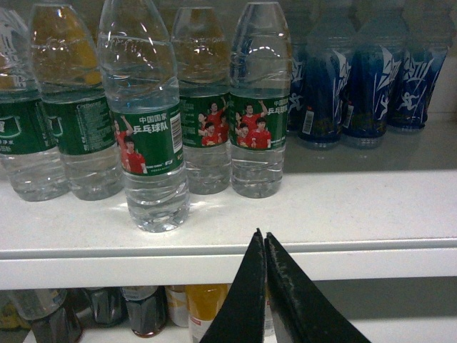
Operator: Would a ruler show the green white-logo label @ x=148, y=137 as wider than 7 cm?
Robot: no
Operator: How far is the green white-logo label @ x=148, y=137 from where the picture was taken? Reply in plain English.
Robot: The green white-logo label @ x=148, y=137 is at a depth of 9.0 in.
